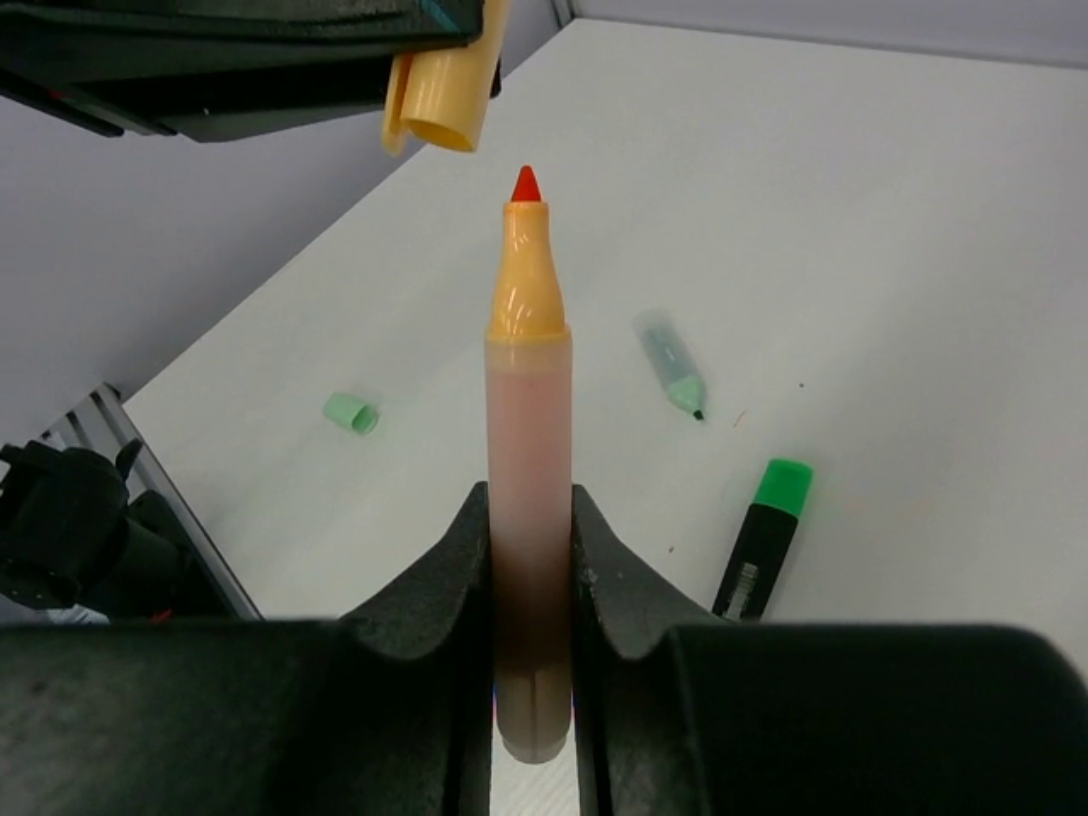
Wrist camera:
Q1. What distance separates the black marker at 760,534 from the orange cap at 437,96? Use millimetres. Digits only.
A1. 305

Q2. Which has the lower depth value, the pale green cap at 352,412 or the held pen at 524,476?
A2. held pen

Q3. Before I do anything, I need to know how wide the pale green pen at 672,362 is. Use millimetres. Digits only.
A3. 28

